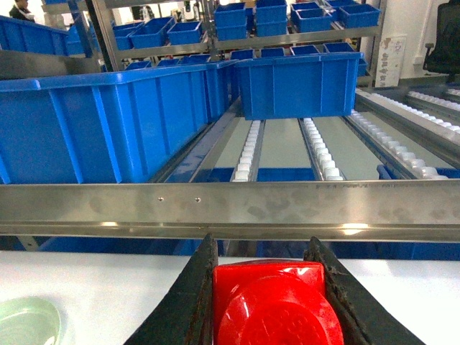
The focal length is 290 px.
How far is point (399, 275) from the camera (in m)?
0.461
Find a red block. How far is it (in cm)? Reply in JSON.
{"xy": [270, 302], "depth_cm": 6.7}
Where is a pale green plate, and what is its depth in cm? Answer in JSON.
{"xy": [29, 319], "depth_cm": 44.7}
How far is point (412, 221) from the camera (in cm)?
38.9
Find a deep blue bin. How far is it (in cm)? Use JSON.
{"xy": [321, 91], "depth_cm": 80.0}
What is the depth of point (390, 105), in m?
0.849
